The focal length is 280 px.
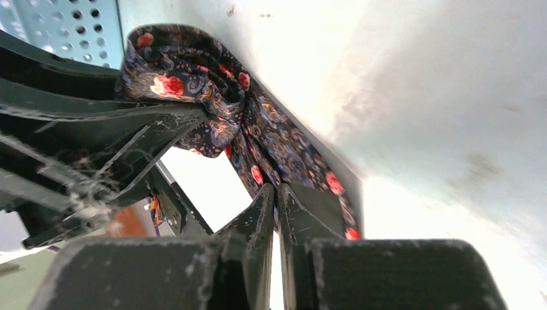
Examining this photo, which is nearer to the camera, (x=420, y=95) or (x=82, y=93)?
(x=420, y=95)

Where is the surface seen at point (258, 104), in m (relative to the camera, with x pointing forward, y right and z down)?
(0.176, -0.011, -0.032)

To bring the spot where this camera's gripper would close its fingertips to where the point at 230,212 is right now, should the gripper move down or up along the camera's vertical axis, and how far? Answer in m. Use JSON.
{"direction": "down", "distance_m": 0.039}

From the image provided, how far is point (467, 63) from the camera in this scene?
0.094 meters

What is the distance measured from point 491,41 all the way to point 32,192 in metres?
0.215

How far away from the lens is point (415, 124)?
11.5 centimetres

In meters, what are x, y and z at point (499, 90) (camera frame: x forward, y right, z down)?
(0.090, 0.074, -0.021)

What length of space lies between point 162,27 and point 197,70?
0.033 meters

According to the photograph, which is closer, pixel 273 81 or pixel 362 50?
pixel 362 50

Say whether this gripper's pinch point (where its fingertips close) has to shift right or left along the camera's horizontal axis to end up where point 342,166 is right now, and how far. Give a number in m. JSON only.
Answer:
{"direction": "right", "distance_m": 0.037}

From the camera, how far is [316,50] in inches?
5.30

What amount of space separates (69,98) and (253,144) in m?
0.107

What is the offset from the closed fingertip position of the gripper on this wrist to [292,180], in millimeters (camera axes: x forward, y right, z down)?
(26, 11, -2)

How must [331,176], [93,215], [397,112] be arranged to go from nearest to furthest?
[397,112], [331,176], [93,215]

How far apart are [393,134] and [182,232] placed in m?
0.368

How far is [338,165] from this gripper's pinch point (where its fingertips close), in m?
0.037

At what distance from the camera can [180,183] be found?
13.87 inches

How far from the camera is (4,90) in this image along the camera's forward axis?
0.123 meters

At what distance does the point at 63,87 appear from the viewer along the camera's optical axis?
16.2 centimetres

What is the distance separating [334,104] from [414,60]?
0.141 feet

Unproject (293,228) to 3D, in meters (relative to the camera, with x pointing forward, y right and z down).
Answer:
(0.085, 0.005, 0.022)

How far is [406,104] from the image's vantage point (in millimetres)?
114

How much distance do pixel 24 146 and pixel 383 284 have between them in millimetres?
166

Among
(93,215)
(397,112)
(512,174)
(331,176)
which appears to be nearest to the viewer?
(512,174)

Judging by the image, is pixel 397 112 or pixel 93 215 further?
pixel 93 215

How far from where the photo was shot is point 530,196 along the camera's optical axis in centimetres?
9.5

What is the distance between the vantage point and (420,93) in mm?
108
